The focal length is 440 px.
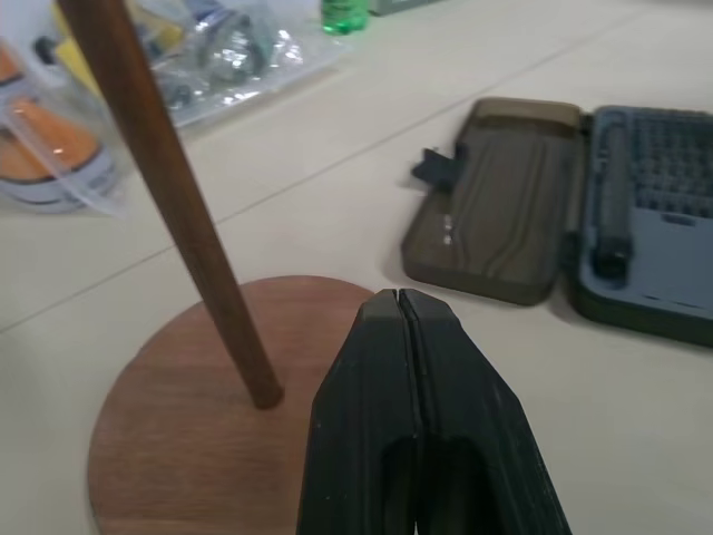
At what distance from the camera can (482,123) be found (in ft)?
1.10

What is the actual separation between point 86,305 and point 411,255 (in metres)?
0.18

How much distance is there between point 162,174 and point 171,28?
0.38 metres

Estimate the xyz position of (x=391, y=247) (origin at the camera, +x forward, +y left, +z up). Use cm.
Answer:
(25.1, -2.1, 1.2)

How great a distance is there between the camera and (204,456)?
169 mm

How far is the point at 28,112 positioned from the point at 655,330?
37.6cm

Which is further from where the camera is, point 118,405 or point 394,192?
point 394,192

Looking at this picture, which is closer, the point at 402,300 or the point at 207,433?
the point at 402,300

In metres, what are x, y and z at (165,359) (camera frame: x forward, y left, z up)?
(0.203, 0.088, -0.042)

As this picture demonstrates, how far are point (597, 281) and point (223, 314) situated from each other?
0.16 metres

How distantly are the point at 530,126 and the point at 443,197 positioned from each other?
11.3 cm

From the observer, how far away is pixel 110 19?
0.275 ft

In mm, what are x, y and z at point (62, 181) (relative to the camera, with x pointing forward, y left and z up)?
(294, 197, 59)

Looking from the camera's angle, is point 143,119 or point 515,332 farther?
point 515,332

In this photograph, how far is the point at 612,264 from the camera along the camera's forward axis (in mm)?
202

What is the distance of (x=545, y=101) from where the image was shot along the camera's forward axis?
33.6 centimetres

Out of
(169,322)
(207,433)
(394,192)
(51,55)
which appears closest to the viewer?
(207,433)

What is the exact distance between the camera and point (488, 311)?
8.35 inches

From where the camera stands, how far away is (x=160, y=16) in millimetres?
421

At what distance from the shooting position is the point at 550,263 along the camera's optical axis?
0.727 feet

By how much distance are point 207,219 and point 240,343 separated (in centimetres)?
5.1

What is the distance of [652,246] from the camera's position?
210 mm

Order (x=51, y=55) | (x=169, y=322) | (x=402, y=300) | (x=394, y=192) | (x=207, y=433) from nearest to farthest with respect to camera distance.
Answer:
(x=402, y=300), (x=207, y=433), (x=169, y=322), (x=394, y=192), (x=51, y=55)
